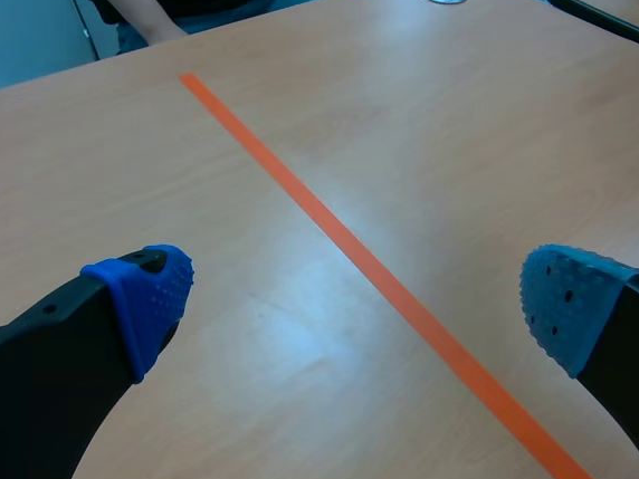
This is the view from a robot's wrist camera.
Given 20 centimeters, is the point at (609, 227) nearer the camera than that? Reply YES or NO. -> NO
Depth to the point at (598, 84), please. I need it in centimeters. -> Close to 57.6 centimeters.
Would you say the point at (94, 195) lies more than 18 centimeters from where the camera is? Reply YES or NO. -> YES
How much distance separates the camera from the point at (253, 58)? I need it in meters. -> The point at (253, 58) sits about 0.590 meters away.
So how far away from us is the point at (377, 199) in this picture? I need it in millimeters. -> Maybe 427 millimeters.
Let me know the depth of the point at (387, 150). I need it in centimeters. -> Somewhere near 47.5 centimeters.
